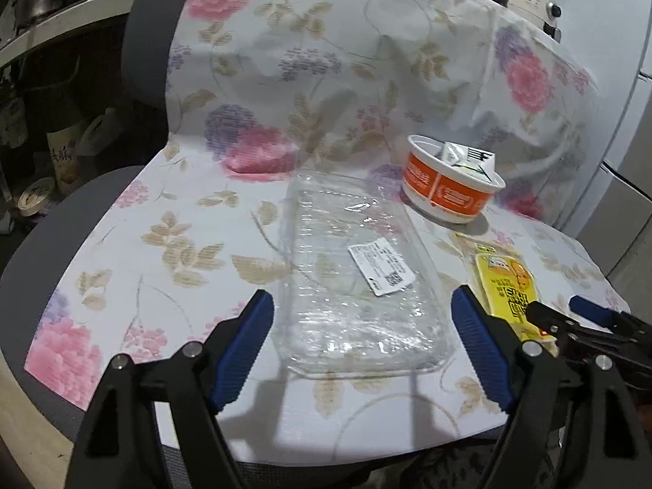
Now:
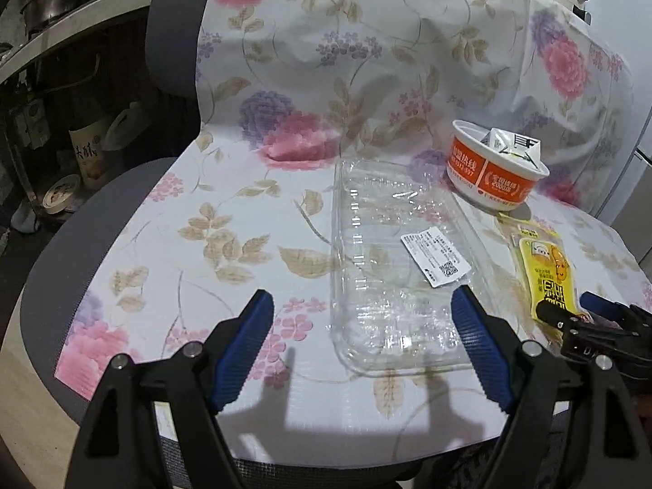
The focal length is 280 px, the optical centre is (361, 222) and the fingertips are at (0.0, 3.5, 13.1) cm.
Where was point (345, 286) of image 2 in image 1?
[289, 292]
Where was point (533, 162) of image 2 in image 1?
[486, 174]
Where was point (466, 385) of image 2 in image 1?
[405, 391]
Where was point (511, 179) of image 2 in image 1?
[464, 192]
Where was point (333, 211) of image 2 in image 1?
[285, 222]
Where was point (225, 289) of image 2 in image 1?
[179, 292]
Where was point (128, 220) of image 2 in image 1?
[96, 224]
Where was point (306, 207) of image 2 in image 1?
[261, 217]
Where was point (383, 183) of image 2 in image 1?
[337, 196]
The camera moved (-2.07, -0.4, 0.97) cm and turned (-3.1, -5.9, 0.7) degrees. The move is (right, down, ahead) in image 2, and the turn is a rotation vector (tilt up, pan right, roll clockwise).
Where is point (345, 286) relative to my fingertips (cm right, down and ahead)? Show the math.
In image 1: (289, 292)
Lens distortion: too large to triangulate
Estimated depth ≈ 20.8 cm
Right of the camera = (x - centre x) · depth / focal length = (345 - 361) · 20.8 / 280 = -1.2 cm
Down from the camera = (y - centre y) · depth / focal length = (286 - 222) · 20.8 / 280 = 4.8 cm
Offset = (right, down, depth) - fingertips = (-1.2, 4.8, 20.8) - (0.0, 3.5, 13.1) = (-1.2, 1.3, 7.7) cm
Between the fingers? no
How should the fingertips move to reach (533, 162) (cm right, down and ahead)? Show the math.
In image 1: (486, 174)
Lens distortion: too large to triangulate
Estimated depth ≈ 27.4 cm
Right of the camera ≈ 19.8 cm
Down from the camera ≈ -7.0 cm
Offset = (right, down, depth) - fingertips = (19.8, -7.0, 27.4) - (0.0, 3.5, 13.1) = (19.8, -10.5, 14.3) cm
Between the fingers? no
